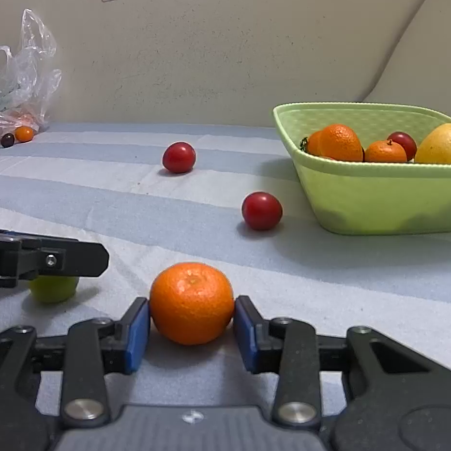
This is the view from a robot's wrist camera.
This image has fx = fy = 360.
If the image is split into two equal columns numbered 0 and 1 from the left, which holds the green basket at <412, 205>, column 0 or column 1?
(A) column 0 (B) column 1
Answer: B
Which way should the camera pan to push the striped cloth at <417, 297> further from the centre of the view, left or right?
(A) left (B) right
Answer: A
